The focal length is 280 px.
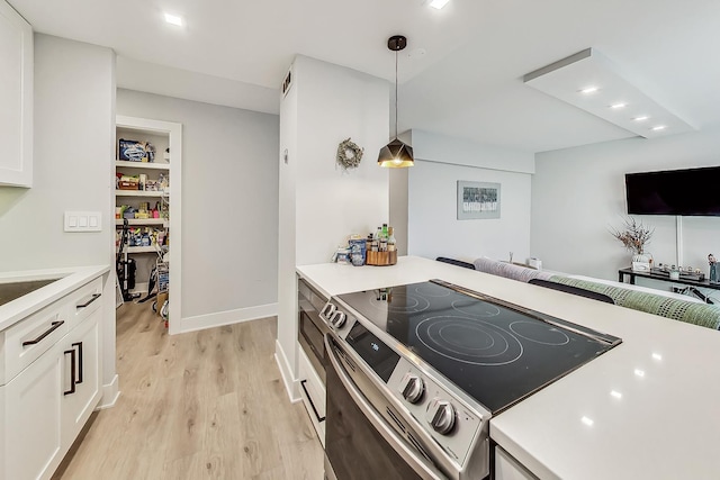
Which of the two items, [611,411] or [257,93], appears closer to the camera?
[611,411]

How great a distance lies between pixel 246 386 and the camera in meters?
2.03

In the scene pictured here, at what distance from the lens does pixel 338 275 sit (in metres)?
1.64

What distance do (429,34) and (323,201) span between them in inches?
47.3

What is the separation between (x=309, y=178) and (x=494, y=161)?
13.2 feet

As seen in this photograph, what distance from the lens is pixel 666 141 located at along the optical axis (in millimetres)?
3938

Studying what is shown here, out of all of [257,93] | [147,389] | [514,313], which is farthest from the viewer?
[257,93]

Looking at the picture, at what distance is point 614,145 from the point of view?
14.4 feet

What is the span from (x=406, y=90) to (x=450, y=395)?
2.76 meters

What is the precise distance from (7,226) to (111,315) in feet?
2.37

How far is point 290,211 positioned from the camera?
1978 mm

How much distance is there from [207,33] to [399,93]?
1728mm

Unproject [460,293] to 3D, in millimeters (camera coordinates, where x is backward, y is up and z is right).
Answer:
(-1323, -258, 481)

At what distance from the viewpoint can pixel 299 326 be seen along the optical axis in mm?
1789

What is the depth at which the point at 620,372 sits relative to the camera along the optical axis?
0.66 metres

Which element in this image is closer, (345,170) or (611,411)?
(611,411)

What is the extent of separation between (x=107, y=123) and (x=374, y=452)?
2.33 metres

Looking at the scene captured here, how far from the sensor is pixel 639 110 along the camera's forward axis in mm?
2891

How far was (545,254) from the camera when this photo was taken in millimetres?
5344

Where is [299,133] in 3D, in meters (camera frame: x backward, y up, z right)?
(-1.84, 0.71, -0.40)

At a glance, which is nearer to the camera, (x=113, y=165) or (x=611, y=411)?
(x=611, y=411)

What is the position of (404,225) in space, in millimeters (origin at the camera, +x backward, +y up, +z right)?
(-4027, 213, 646)

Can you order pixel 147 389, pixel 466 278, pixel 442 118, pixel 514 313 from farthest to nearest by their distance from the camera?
pixel 442 118, pixel 147 389, pixel 466 278, pixel 514 313
